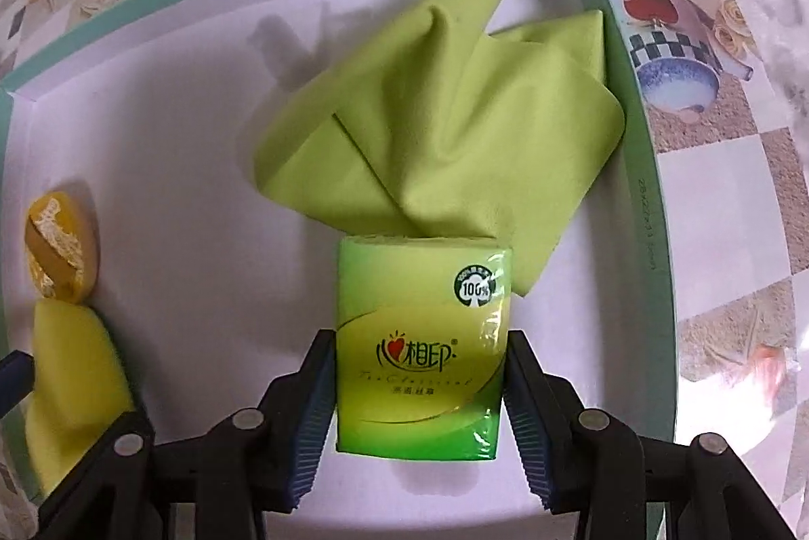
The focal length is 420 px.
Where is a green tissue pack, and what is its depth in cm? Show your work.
Location: (421, 308)
Edges: (336, 346), (505, 351)
Size in pixels = √((505 - 336)² + (351 - 346)²) = 169 px
Physical size ≈ 4.4 cm
Distance = focal length · physical size / size in pixels = 420 · 4.4 / 169 = 10.9 cm
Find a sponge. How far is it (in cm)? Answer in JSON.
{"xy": [82, 391], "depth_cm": 9.7}
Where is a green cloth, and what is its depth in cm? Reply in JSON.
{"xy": [443, 127], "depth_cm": 10.7}
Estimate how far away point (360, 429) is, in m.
0.10
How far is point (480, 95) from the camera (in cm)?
11.4
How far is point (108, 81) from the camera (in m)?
0.15
